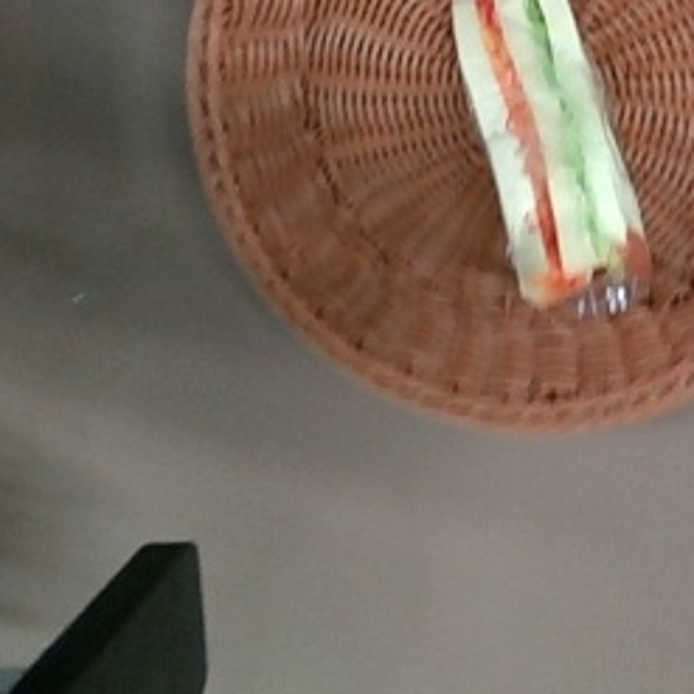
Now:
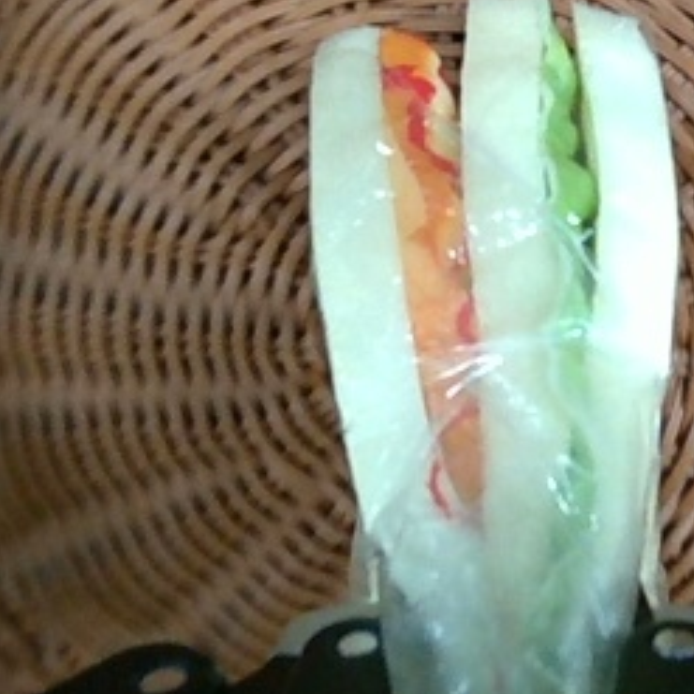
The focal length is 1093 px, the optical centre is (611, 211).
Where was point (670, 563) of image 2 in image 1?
[649, 176]
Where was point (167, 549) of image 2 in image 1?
[434, 203]
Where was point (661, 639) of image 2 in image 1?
on the gripper
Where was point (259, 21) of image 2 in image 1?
out of view
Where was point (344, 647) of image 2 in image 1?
on the gripper
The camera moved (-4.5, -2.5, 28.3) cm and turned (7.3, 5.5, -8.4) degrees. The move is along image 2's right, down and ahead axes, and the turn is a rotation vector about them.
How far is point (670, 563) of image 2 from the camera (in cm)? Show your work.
In image 1: (649, 176)
Lens distortion: small
Without the rotation = (649, 176) rotated by (-7.3, -5.5, 8.4) degrees = (539, 313)
Shift in y = 313 − 563 = -250 px
Pixels from centre = 313 − 211 = 102 px
Depth = (focal length × move down − pixels from centre × move ahead) ÷ shift = (1093 × (-2.5) − 102 × 28.3) ÷ (-250) = (-2732.5 − 2886.6) ÷ (-250) = -5619.1 ÷ (-250) = 22.5 cm
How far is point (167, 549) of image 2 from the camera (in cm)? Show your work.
In image 1: (434, 203)
Lens distortion: small
Without the rotation = (434, 203) rotated by (-7.3, -5.5, 8.4) degrees = (316, 309)
Shift in y = 309 − 549 = -240 px
Pixels from centre = 309 − 211 = 98 px
Depth = (focal length × move down − pixels from centre × move ahead) ÷ shift = (1093 × (-2.5) − 98 × 28.3) ÷ (-240) = (-2732.5 − 2773.4) ÷ (-240) = -5505.9 ÷ (-240) = 22.9 cm
